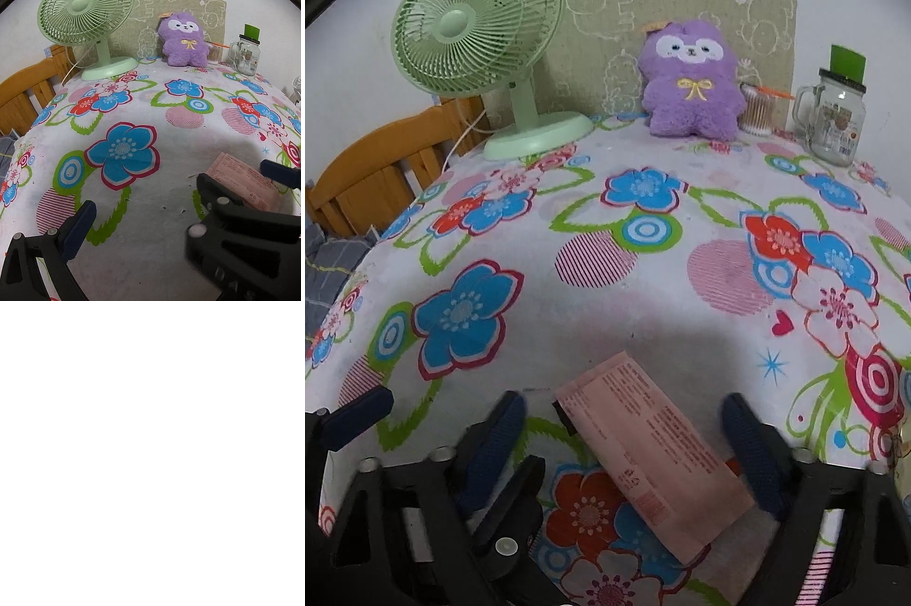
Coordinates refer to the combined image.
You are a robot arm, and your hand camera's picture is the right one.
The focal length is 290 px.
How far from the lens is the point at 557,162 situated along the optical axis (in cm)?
29.8

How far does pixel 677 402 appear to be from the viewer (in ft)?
0.389

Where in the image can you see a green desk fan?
[514,70]

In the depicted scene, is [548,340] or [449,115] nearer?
[548,340]

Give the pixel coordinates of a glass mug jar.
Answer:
[835, 121]

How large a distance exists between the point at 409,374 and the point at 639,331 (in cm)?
14.3

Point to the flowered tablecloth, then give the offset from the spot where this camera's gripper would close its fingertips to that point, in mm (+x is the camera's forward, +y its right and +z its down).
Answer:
(626, 304), offset (31, 2, -44)

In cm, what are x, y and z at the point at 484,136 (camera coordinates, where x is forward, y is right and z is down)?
(45.5, -24.3, -32.4)

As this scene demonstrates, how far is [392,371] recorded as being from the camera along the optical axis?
147mm

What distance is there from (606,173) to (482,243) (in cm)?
13.7

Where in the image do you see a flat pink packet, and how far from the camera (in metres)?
(654, 461), 0.095 metres

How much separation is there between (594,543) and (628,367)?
0.261ft

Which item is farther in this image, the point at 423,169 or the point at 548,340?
the point at 423,169

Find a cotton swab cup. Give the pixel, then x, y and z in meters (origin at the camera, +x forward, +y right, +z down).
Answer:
[757, 112], at (0.308, 0.209, -0.282)

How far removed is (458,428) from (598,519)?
3.17 inches

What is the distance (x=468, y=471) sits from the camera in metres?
0.064

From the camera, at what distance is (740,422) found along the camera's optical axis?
9.0 cm

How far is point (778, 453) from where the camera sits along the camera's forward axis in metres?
0.066

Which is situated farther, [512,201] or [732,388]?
[512,201]

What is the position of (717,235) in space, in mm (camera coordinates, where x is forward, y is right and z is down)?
(186, 75, -48)

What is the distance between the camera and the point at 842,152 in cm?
25.2

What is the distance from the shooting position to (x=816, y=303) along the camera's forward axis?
0.141 meters

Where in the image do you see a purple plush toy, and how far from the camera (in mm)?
(692, 88), 271 mm
